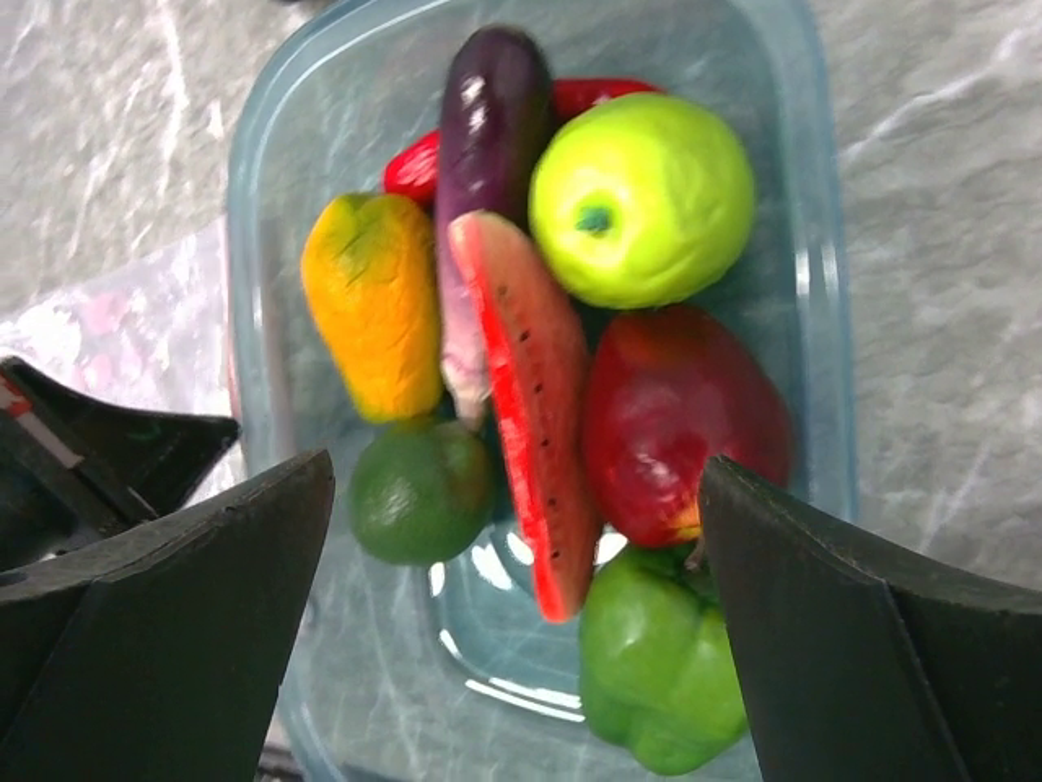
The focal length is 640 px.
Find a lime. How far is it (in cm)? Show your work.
Location: (420, 489)
Edge pixels: (421, 417), (421, 564)
Apparent size = 564 − 417 = 147 px
Physical size ≈ 6.6 cm
Depth = focal length × physical size / apparent size = 640 × 6.6 / 147 = 28.7 cm
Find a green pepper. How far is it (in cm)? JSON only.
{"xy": [660, 693], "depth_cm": 21.6}
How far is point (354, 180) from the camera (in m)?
0.36
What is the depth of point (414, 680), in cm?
36.8
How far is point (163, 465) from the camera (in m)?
0.32
